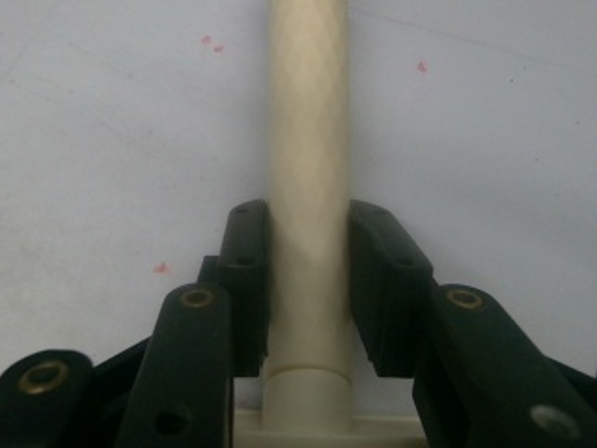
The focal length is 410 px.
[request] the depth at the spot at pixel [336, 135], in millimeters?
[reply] I'd estimate 99 millimeters.
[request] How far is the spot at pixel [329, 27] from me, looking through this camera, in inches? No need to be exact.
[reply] Roughly 4 inches.
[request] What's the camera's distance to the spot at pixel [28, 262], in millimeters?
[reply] The depth is 114 millimeters.
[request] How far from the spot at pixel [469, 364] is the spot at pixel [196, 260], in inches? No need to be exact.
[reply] The distance is about 3 inches.
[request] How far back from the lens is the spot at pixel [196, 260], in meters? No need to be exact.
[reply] 0.12 meters from the camera.
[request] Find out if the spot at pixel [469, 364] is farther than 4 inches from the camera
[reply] nope
